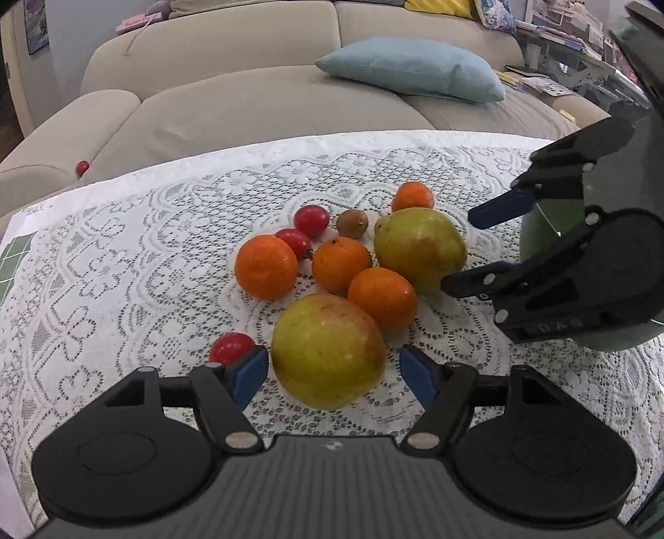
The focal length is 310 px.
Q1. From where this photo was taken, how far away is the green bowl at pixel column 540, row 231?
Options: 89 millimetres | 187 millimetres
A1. 187 millimetres

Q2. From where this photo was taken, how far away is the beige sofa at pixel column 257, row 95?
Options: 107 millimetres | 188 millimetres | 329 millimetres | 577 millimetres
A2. 577 millimetres

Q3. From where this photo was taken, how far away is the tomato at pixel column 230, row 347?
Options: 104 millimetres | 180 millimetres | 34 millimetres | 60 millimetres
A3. 180 millimetres

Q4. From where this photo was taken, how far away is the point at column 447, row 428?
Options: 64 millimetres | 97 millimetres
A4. 64 millimetres

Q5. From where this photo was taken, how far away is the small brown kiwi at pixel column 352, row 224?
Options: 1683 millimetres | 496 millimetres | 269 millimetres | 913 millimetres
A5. 269 millimetres

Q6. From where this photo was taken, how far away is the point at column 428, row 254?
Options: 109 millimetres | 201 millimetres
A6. 201 millimetres

